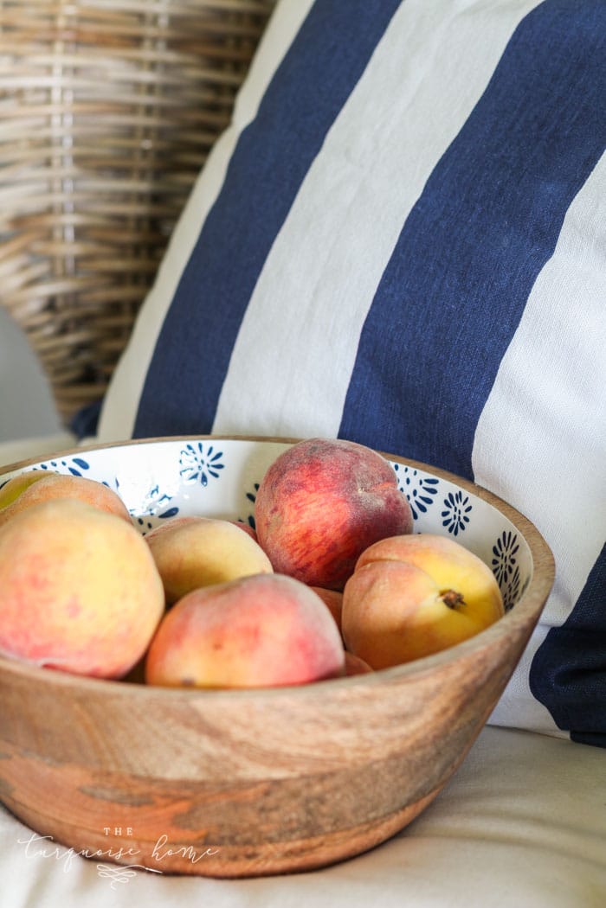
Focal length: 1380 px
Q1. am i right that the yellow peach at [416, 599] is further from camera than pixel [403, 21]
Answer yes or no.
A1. No

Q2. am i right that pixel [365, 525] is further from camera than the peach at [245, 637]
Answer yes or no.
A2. Yes

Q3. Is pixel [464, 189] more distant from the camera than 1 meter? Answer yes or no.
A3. No

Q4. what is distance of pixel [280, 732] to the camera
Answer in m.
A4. 0.48 meters

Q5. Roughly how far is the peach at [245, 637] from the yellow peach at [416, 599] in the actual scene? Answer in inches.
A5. 3 inches

